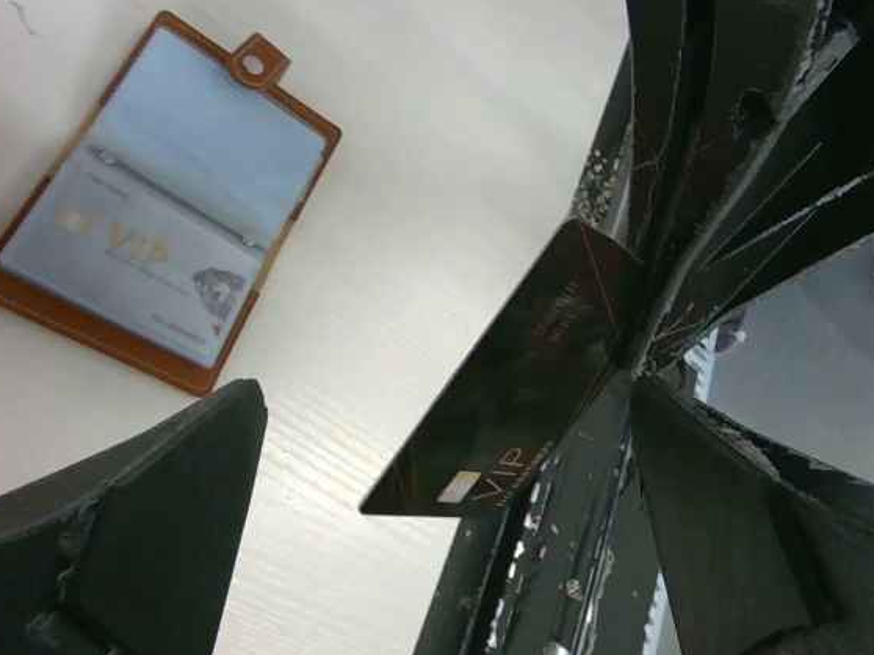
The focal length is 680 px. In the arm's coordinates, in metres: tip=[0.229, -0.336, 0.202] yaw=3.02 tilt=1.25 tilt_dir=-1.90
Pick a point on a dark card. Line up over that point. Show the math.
Dark card: at (514, 378)
Spot straight below the gripper: (445, 384)
Offset right in the image ≈ 0.017 m
Offset up in the image ≈ 0.003 m
Image right, in the arm's axes = (cos(yaw), sin(yaw)) = (cos(3.02), sin(3.02)) = (-0.993, 0.121)
Image up, in the arm's axes = (-sin(yaw), cos(yaw)) = (-0.121, -0.993)
Move = offset right × image right + offset up × image up = 0.017 × (-0.993, 0.121) + 0.003 × (-0.121, -0.993) = (-0.017, -0.001) m
Target = tip + move = (0.229, -0.336) + (-0.017, -0.001) = (0.212, -0.337) m
Distance to move = √((-0.017)² + (-0.001)²) = 0.017 m
Already lined up (within 0.02 m)? 0.017 < 0.02, so yes
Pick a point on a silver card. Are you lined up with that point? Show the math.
Silver card: at (132, 259)
Spot straight below the gripper: (445, 384)
Offset right in the image ≈ -0.050 m
Offset up in the image ≈ 0.080 m
Image right, in the arm's axes = (cos(yaw), sin(yaw)) = (cos(3.02), sin(3.02)) = (-0.993, 0.121)
Image up, in the arm's axes = (-sin(yaw), cos(yaw)) = (-0.121, -0.993)
Move = offset right × image right + offset up × image up = -0.050 × (-0.993, 0.121) + 0.080 × (-0.121, -0.993) = (0.040, -0.085) m
Target = tip + move = (0.229, -0.336) + (0.040, -0.085) = (0.269, -0.421) m
Distance to move = √(0.040² + (-0.085)²) = 0.094 m
Lined up (within 0.02 m)? 0.094 ≥ 0.02, so no
